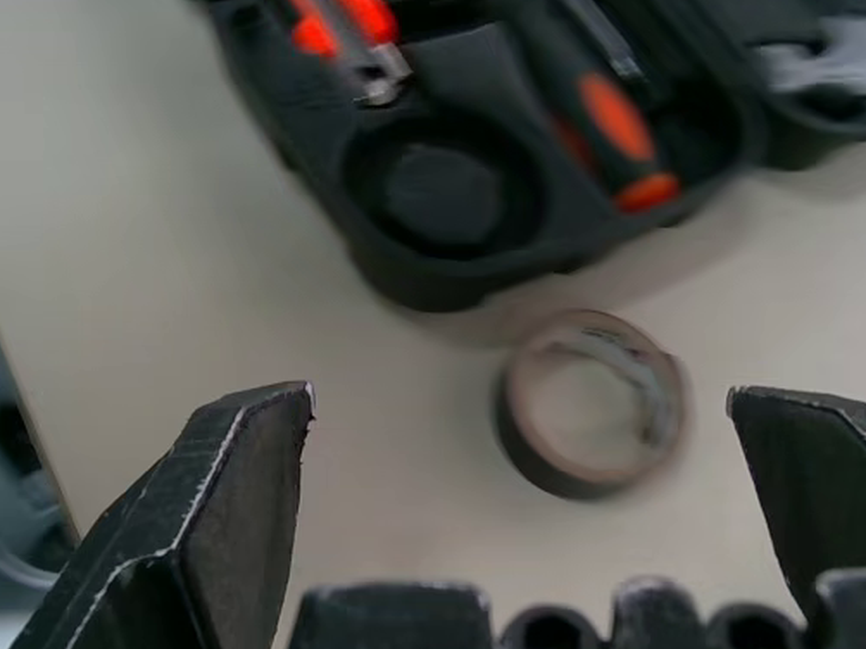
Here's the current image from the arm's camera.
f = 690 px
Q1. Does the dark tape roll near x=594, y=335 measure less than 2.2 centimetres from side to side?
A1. No

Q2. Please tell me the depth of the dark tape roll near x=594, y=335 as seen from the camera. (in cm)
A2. 19.6 centimetres

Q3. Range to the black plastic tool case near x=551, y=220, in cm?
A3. 19.5 centimetres

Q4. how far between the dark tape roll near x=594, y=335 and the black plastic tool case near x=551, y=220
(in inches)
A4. 1.4 inches

